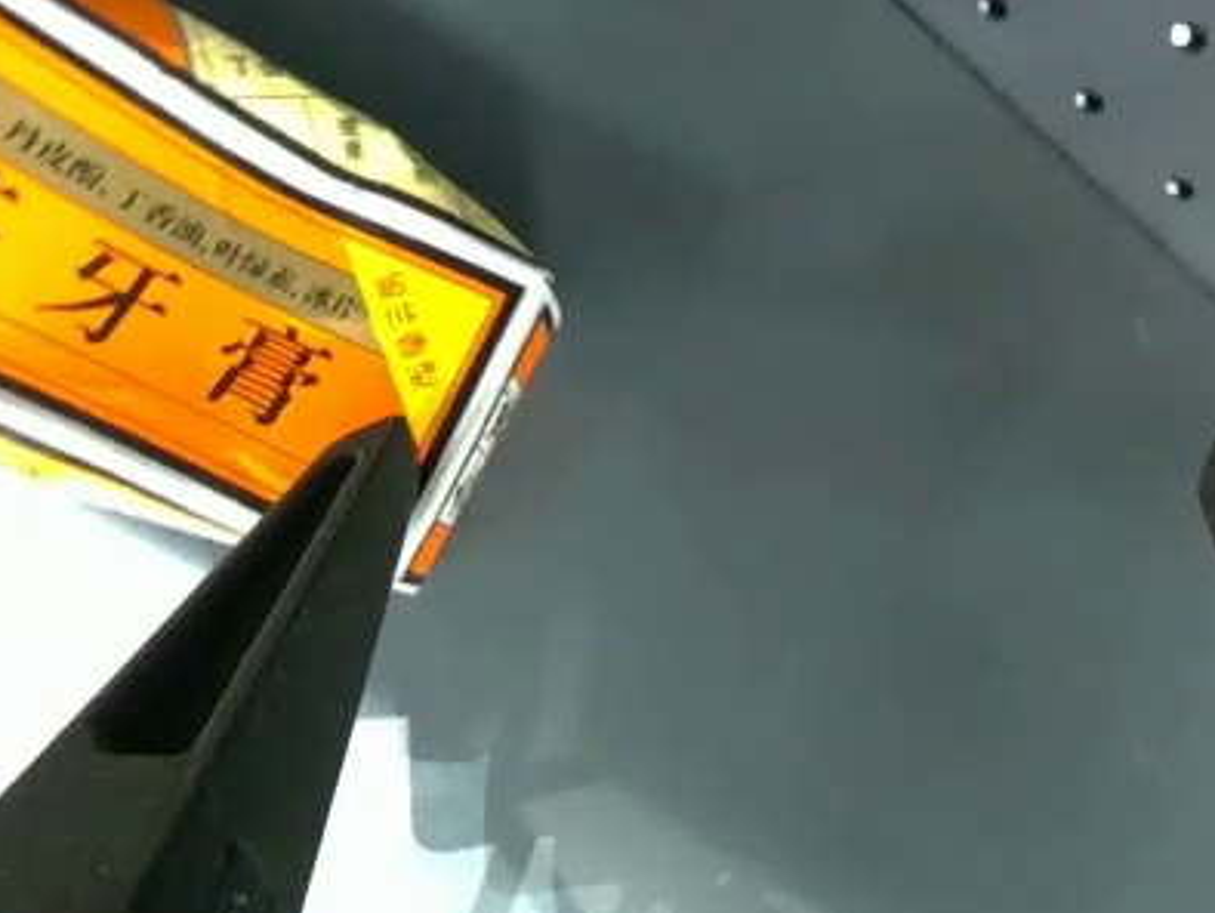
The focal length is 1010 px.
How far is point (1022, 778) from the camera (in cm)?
19.6
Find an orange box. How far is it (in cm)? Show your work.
Location: (90, 229)
Endpoints: (15, 437), (202, 24)
Size in pixels = sqrt((202 - 15)^2 + (437 - 24)^2) = 453 px
Actual size ≈ 6.5 cm
Depth = focal length * actual size / size in pixels = 1010 * 6.5 / 453 = 14.5 cm
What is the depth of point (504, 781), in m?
0.173
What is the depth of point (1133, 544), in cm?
20.3
